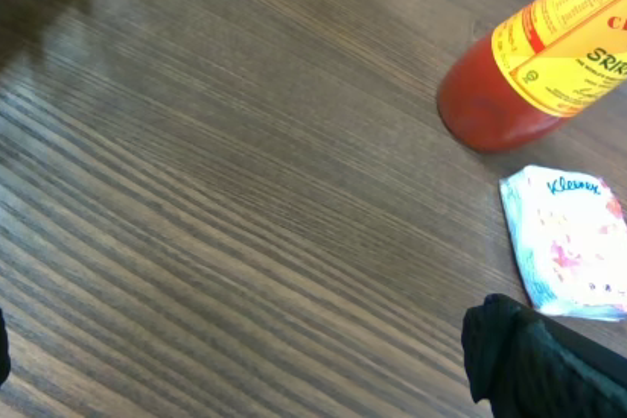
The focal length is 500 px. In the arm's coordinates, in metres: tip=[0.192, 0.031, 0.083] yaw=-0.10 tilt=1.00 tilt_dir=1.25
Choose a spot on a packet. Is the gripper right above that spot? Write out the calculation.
Packet: pixel (582, 268)
Spot straight below the gripper: (152, 364)
Gap right in the picture ~ 0.196 m
Gap up in the picture ~ 0.046 m
Picture right, in the arm's axes = (cos(yaw), sin(yaw)) = (cos(-0.10), sin(-0.10)) = (0.995, -0.100)
Picture up, in the arm's axes = (-sin(yaw), cos(yaw)) = (0.100, 0.995)
Move = gap right * picture right + gap up * picture up = 0.196 * (0.995, -0.100) + 0.046 * (0.100, 0.995) = (0.200, 0.026) m
Target = tip + move = (0.192, 0.031) + (0.200, 0.026) = (0.392, 0.057) m
Distance to move = sqrt(0.200**2 + 0.026**2) = 0.202 m
Lined up (within 0.02 m)? 0.202 >= 0.02, so no
